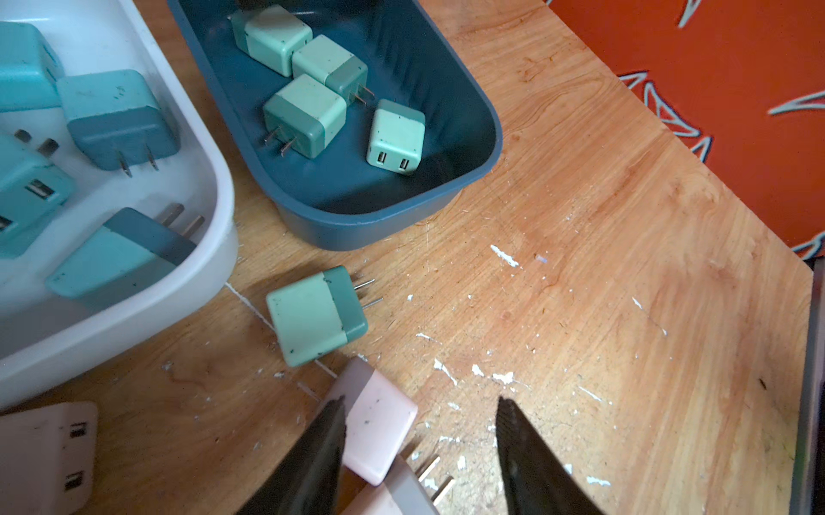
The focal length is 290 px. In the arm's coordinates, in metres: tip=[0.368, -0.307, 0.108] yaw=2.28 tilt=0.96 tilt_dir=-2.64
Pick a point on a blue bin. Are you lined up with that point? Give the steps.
Blue bin: at (345, 202)
Going straight down, the gripper lands at: (381, 408)
Gap right in the image: about -0.030 m
Gap up in the image: about 0.127 m
Image right, in the arm's axes = (cos(yaw), sin(yaw)) = (cos(2.28), sin(2.28)) = (-0.651, 0.759)
Image up, in the arm's axes = (-sin(yaw), cos(yaw)) = (-0.759, -0.651)
Move = gap right * image right + gap up * image up = -0.030 * (-0.651, 0.759) + 0.127 * (-0.759, -0.651) = (-0.077, -0.105) m
Goal = tip + move = (0.368, -0.307) + (-0.077, -0.105) = (0.291, -0.412) m
Distance to move = sqrt((-0.077)^2 + (-0.105)^2) = 0.130 m
Lined up (within 0.02 m)? 0.130 >= 0.02, so no
